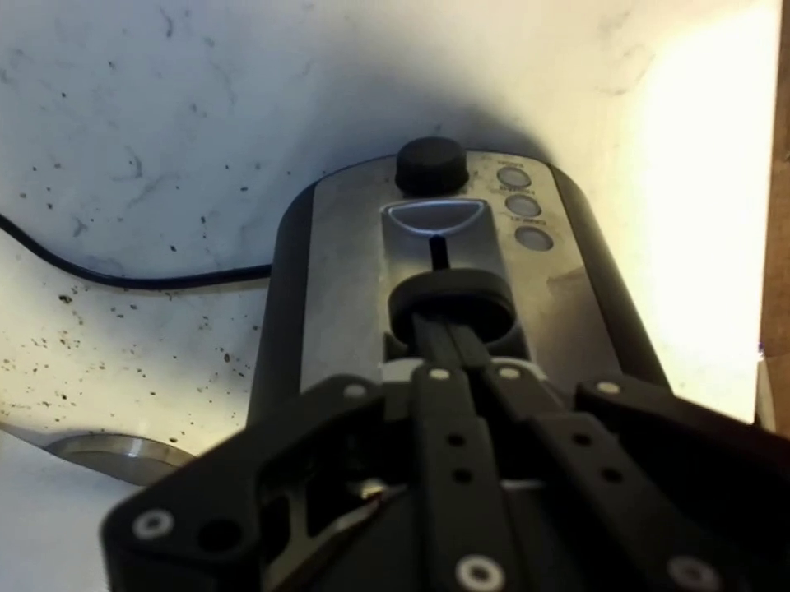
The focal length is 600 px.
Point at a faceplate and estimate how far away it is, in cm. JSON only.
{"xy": [346, 284], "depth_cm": 20.9}
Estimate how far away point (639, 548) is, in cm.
7.3
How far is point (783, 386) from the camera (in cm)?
172.9
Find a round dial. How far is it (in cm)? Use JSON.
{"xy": [432, 164], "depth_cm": 23.2}
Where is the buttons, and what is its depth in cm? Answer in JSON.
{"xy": [523, 205], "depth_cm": 23.1}
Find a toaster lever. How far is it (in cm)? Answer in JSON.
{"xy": [454, 280], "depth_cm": 18.1}
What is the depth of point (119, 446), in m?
0.433
